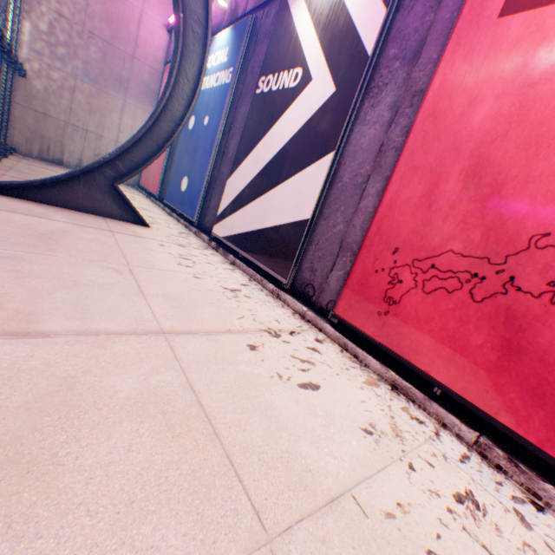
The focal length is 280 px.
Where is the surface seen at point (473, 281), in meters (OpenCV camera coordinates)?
(1.57, 0.03, 2.23)

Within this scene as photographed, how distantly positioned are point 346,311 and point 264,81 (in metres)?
4.43

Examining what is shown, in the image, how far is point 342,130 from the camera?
137 inches

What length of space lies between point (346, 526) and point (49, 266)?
9.84 ft

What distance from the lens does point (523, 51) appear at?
7.08 feet

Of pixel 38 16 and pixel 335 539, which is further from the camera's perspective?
pixel 38 16

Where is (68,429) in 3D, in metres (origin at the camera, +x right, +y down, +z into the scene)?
(-0.91, 0.66, 1.21)

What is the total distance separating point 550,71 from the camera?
6.64ft

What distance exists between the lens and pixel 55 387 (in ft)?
4.54

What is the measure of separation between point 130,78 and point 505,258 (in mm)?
13104

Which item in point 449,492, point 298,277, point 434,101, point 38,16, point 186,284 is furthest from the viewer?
point 38,16

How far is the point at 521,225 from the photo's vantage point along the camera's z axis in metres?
2.05

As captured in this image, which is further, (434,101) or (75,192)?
(75,192)

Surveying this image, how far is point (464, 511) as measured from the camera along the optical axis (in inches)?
60.1

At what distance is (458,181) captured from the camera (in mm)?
2400

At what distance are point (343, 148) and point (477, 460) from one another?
3430 millimetres

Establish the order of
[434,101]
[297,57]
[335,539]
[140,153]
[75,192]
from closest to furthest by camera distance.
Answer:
[335,539] < [434,101] < [297,57] < [75,192] < [140,153]

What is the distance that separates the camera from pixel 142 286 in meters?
2.84

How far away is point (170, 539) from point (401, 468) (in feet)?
4.39

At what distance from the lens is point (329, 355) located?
2803mm

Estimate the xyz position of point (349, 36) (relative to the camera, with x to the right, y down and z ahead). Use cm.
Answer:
(91, -308, 355)

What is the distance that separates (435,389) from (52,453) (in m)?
2.60

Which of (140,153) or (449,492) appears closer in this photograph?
(449,492)
